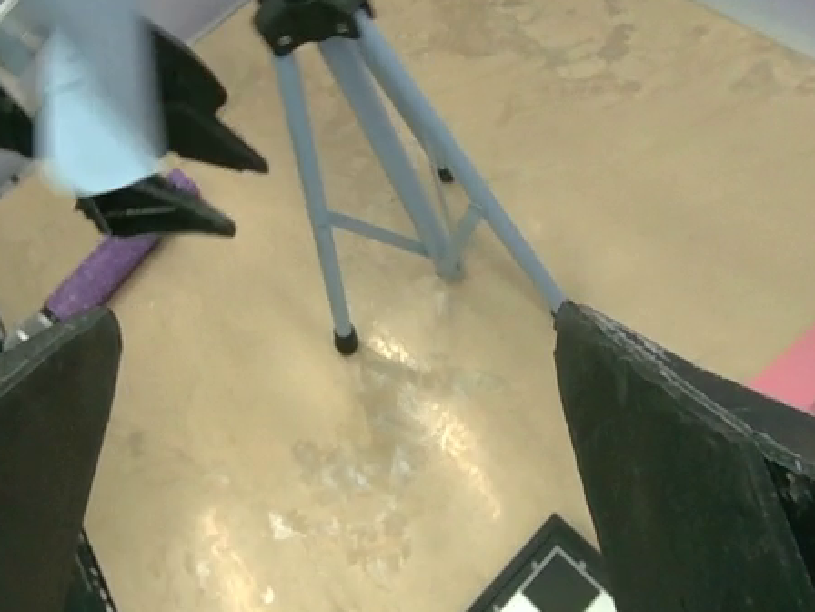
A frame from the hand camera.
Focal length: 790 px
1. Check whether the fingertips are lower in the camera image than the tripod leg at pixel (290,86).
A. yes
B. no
A
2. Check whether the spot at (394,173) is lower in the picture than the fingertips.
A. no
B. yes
A
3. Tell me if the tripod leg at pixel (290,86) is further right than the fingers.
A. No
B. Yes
A
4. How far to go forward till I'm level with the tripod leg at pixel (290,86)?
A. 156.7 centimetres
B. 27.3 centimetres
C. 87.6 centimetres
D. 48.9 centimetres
B
